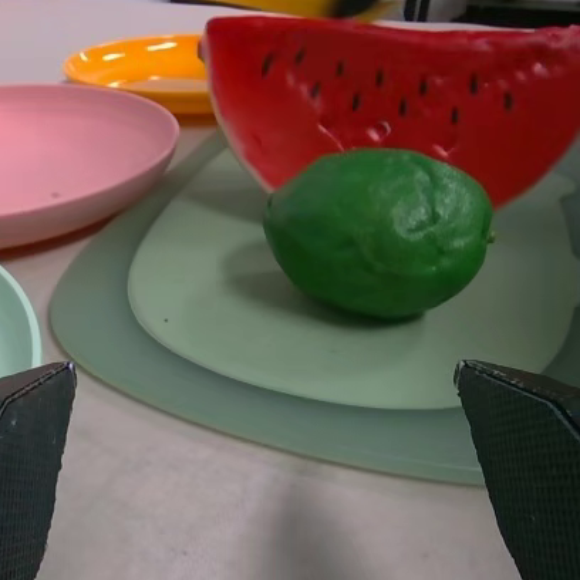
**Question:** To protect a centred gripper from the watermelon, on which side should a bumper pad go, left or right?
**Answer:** right

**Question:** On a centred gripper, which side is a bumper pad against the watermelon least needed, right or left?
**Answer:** left

